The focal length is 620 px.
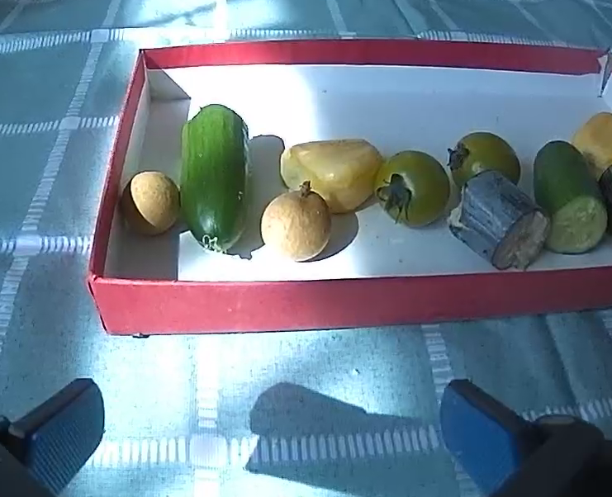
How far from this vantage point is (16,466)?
3.07 inches

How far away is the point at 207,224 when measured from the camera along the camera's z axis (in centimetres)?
25.1

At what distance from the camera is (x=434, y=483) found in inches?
7.87

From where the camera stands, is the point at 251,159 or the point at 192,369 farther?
the point at 251,159

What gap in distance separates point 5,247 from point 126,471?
0.130 m

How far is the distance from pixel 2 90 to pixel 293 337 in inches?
10.59

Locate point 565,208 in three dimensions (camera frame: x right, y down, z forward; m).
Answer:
(0.117, -0.018, 0.260)

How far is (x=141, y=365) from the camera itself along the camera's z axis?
0.744 feet

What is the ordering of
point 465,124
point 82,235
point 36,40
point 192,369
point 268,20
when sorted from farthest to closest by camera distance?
1. point 268,20
2. point 36,40
3. point 465,124
4. point 82,235
5. point 192,369

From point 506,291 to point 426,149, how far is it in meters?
0.119

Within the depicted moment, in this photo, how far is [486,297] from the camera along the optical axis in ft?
0.779

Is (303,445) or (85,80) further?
(85,80)

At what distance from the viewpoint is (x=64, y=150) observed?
318 mm

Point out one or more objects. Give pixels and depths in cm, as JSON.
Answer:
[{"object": "whole cucumber", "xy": [215, 177], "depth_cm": 26.0}, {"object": "longan", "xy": [150, 201], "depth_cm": 25.8}, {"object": "red tray", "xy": [425, 284], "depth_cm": 22.6}]

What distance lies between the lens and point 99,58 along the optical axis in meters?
0.390

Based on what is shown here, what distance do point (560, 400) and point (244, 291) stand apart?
0.131m

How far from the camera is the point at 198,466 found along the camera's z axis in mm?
200

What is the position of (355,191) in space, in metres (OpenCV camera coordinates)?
(0.022, -0.025, 0.275)
